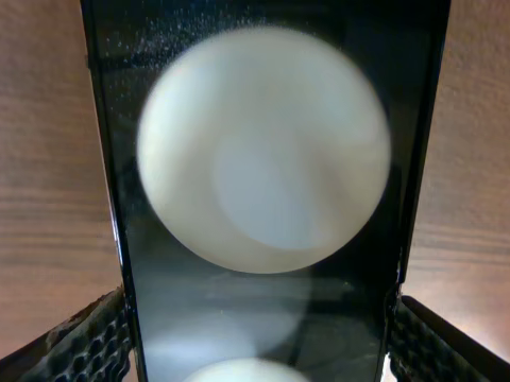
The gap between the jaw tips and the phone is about 1.1 cm.
